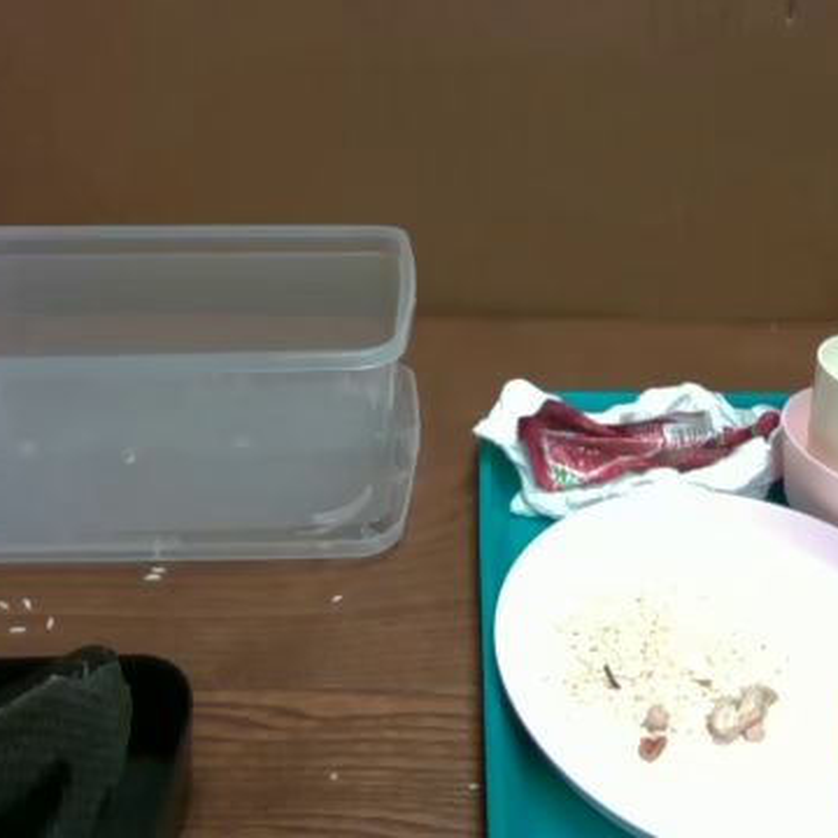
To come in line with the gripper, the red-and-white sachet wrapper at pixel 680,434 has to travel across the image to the left.
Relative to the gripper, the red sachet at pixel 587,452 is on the right.
